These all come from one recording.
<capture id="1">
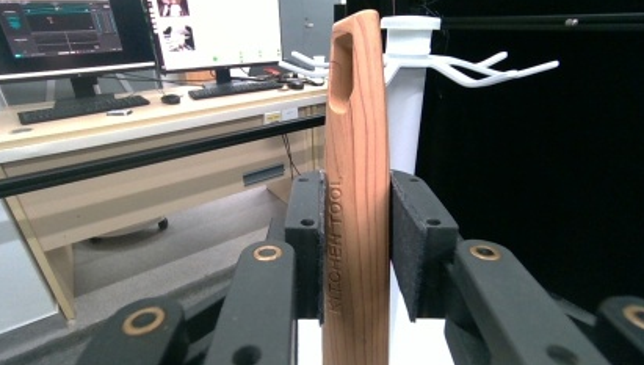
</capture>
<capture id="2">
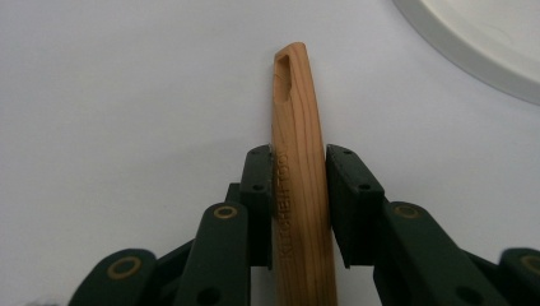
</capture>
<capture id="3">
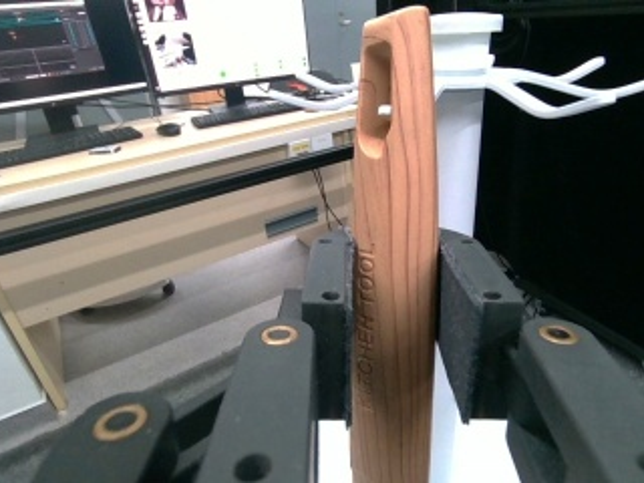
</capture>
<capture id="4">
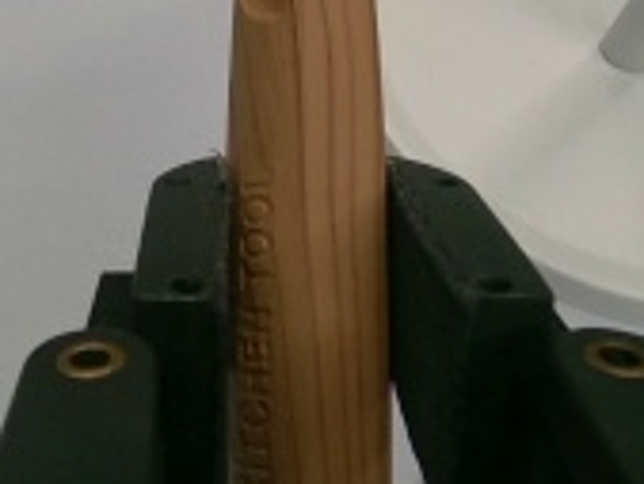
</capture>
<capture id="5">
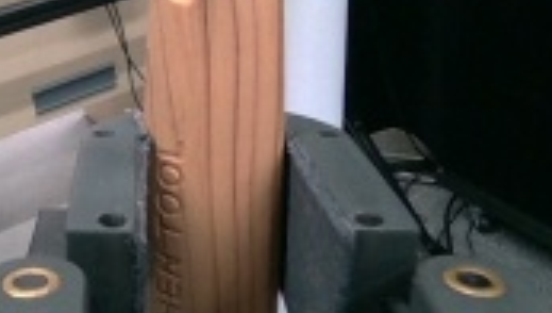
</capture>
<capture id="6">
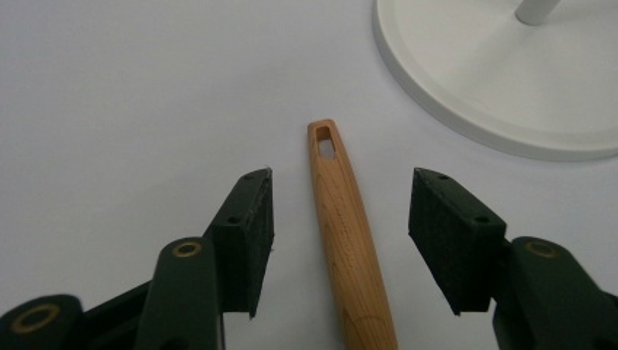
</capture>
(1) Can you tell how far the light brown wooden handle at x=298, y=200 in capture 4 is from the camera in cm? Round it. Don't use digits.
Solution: Nine centimetres.
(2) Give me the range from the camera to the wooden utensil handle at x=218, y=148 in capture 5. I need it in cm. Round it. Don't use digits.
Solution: Nine centimetres.
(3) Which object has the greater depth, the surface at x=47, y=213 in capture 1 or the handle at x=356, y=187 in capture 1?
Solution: The surface at x=47, y=213 in capture 1.
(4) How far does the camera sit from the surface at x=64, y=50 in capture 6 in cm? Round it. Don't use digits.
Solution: Twenty-one centimetres.
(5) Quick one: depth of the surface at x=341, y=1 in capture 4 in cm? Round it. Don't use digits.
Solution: Nine centimetres.
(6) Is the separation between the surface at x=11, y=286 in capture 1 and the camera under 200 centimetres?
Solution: Yes.
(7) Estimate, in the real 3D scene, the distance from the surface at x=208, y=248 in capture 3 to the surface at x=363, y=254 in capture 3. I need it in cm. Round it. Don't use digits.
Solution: One hundred forty-two centimetres.
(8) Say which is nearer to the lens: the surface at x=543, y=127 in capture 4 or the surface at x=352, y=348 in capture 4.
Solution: The surface at x=352, y=348 in capture 4.
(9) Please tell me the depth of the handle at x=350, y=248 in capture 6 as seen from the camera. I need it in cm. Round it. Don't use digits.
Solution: Fourteen centimetres.
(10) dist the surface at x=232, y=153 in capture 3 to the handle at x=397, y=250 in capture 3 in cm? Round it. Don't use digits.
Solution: One hundred thirty-two centimetres.
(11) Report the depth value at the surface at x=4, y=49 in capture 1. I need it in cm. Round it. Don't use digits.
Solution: One hundred twenty centimetres.
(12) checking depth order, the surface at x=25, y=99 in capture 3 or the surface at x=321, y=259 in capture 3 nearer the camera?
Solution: The surface at x=321, y=259 in capture 3.
